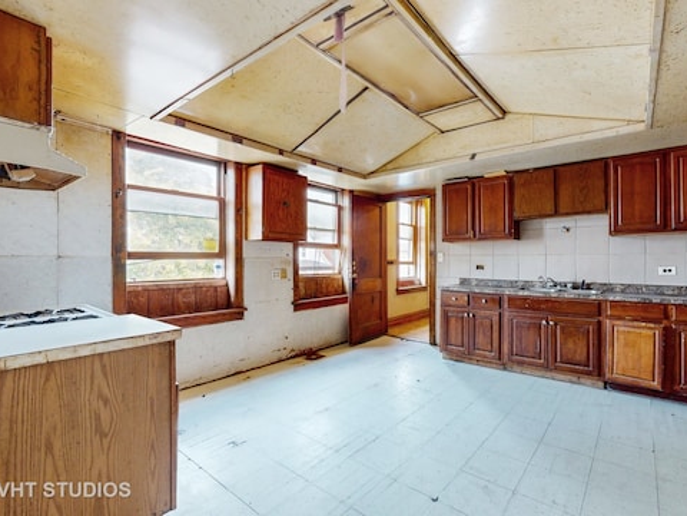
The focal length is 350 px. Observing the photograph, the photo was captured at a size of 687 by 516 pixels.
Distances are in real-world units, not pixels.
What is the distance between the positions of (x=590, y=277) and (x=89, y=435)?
13.1 ft

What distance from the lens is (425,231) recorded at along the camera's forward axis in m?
6.94

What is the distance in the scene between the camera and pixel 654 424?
88.1 inches

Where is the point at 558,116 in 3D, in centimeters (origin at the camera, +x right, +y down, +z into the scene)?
(184, -120, 279)

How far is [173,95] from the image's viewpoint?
7.50 feet

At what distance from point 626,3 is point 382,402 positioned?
293 centimetres

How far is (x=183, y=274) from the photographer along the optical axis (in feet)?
11.8

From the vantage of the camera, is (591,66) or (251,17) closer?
(251,17)

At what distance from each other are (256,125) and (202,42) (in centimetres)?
131

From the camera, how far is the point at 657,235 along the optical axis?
2932 mm

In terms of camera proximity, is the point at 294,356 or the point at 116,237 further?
the point at 294,356

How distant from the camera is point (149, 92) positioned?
226 centimetres

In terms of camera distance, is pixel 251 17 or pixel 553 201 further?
pixel 553 201

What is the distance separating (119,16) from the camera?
1.61 m

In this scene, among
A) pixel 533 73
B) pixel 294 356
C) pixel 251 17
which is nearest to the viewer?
pixel 251 17

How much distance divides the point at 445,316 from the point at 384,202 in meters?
1.99

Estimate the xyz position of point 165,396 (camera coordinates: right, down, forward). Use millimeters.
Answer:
(-728, 578, 1572)

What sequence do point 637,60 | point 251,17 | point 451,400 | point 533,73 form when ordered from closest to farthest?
point 251,17 → point 637,60 → point 533,73 → point 451,400

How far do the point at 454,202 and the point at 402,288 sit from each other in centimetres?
256

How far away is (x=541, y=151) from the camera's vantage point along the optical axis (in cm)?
296

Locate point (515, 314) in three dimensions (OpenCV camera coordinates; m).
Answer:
(1.77, 0.58, 3.38)

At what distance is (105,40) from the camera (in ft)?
5.86

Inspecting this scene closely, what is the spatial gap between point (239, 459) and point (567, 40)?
3.11 metres
